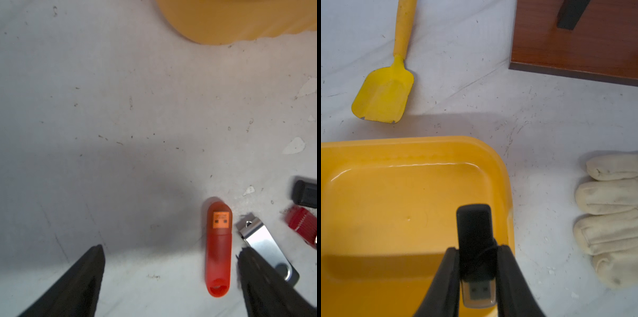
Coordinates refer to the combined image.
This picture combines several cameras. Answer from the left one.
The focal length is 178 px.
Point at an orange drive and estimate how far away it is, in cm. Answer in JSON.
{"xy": [218, 247], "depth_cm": 12.2}
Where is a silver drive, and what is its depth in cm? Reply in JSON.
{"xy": [259, 239], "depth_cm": 12.9}
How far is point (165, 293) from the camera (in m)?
0.133
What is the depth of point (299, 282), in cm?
14.3
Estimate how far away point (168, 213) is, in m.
0.128
